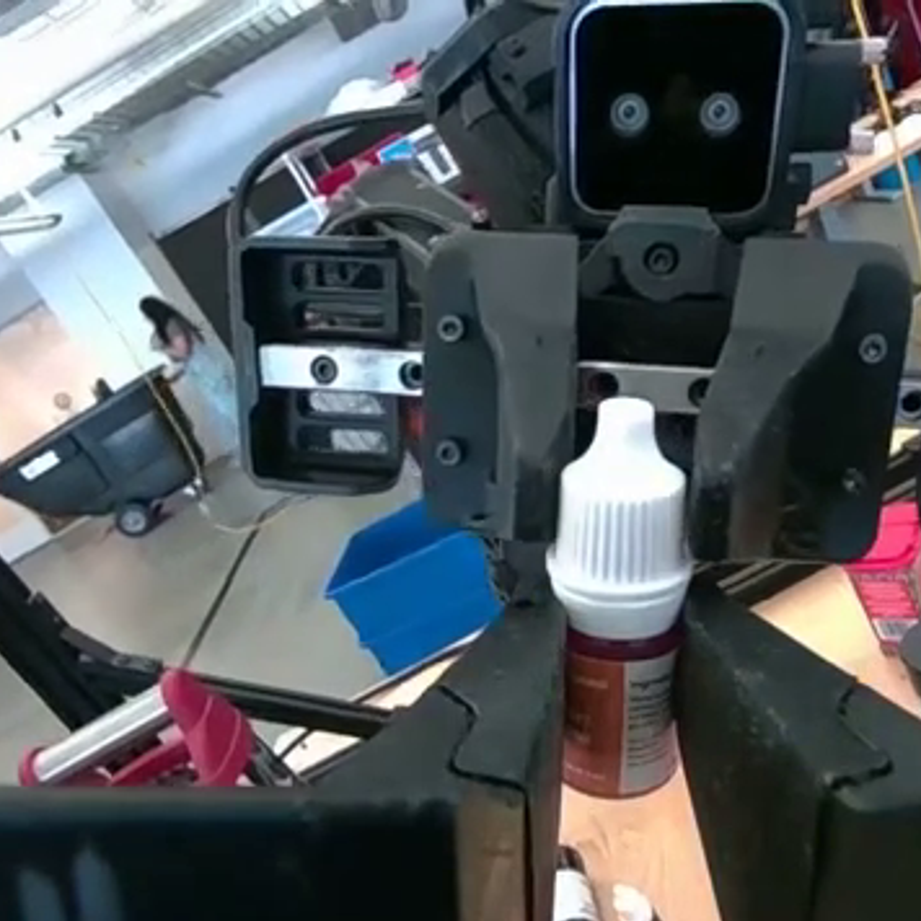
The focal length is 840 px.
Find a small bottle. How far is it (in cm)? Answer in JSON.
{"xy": [619, 565], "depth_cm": 9.6}
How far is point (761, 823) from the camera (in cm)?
7.1
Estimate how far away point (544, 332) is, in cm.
14.2
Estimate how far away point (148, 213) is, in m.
4.952
